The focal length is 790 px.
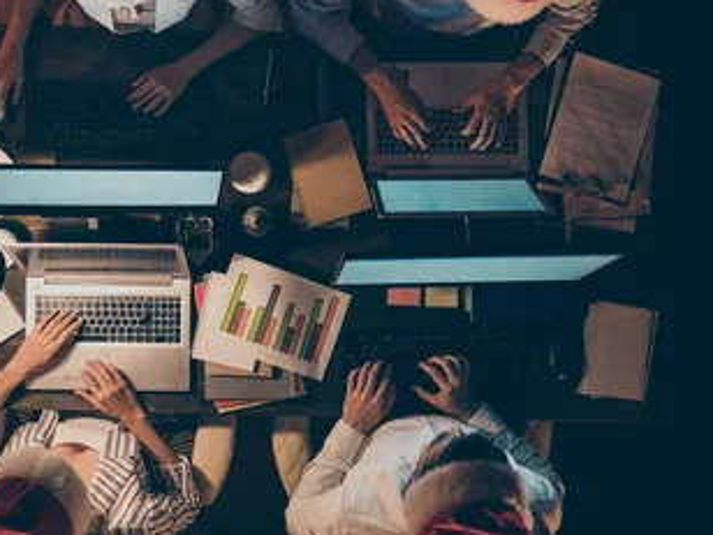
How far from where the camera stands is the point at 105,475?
7.21 ft

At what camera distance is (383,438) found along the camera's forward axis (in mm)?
2248

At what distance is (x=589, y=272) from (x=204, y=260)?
1079 millimetres

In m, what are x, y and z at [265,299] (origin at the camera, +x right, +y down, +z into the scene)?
(-0.26, 0.09, 2.21)

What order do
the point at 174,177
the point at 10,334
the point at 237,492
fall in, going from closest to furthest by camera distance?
the point at 174,177
the point at 10,334
the point at 237,492

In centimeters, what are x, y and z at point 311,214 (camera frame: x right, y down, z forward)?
(-13, -15, 222)

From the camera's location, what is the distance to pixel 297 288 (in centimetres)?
223

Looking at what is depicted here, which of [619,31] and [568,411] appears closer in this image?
[568,411]

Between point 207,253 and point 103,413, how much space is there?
57 cm

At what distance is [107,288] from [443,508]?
1063 millimetres

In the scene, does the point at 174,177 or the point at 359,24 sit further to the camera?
the point at 359,24

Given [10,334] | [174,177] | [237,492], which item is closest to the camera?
[174,177]

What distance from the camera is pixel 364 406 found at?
7.45ft

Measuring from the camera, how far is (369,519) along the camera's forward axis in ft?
7.16

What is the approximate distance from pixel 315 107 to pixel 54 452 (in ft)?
3.88

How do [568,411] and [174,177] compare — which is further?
[568,411]

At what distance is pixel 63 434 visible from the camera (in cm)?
226

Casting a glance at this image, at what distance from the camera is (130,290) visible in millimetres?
2174

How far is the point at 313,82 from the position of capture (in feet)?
7.54

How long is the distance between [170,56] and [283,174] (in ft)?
1.58

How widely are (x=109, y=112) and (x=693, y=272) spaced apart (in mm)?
2291

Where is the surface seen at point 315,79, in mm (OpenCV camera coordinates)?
(-121, -550, 2297)

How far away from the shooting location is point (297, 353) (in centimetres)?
224
